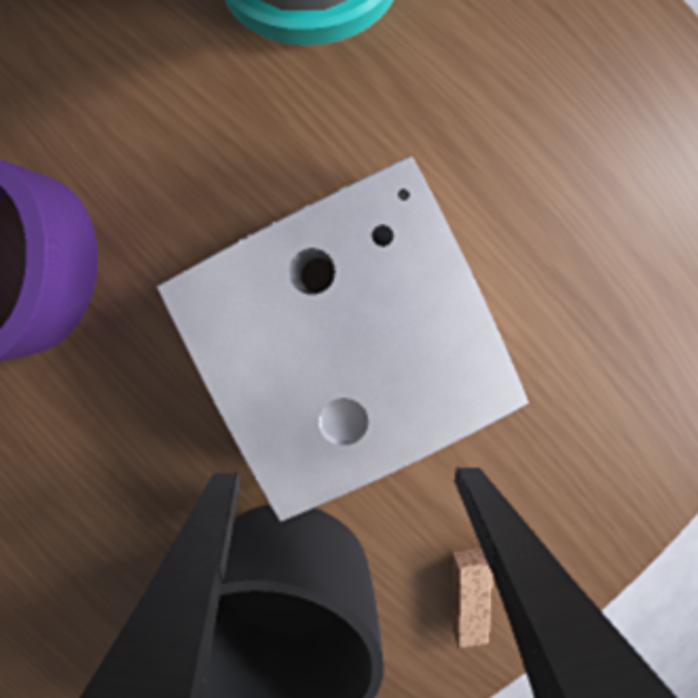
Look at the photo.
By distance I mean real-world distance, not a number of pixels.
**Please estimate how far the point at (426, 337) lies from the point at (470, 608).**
approximately 147 millimetres

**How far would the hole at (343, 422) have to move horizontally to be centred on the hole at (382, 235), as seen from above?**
approximately 65 millimetres

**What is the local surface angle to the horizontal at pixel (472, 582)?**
approximately 1°

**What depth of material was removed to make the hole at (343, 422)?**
approximately 6 millimetres

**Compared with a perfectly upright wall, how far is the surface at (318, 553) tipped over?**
approximately 1°

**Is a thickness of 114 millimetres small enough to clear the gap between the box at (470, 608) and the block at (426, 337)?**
nope

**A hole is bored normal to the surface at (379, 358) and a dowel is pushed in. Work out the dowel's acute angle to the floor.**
approximately 90°

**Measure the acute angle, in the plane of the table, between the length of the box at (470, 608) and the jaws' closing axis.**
approximately 84°

